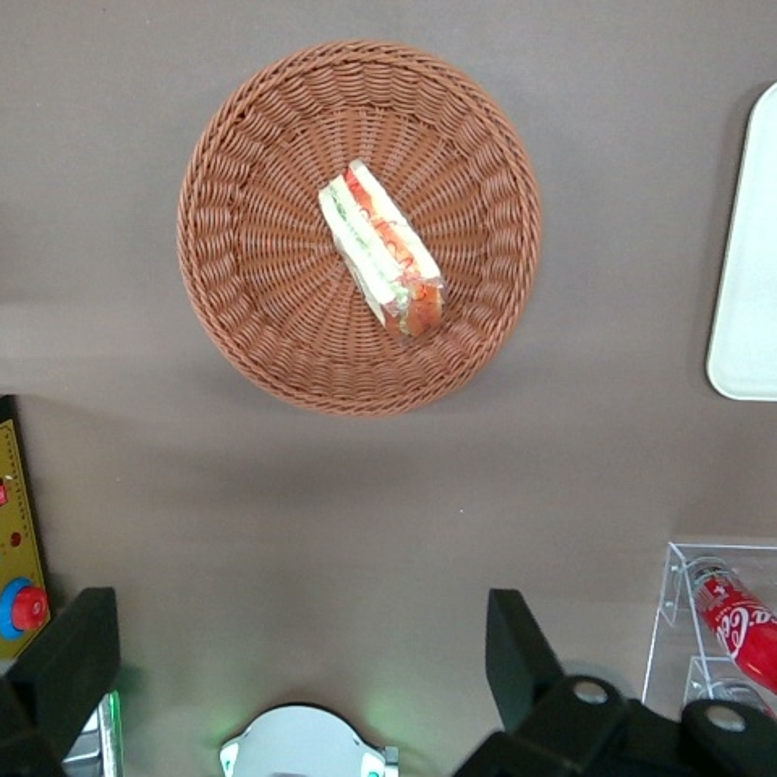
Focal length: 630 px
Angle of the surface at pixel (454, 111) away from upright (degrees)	28
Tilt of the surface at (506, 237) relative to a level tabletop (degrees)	57
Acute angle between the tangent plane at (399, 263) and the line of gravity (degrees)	43
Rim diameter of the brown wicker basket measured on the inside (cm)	27
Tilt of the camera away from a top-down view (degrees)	15
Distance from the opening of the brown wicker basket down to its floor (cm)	4
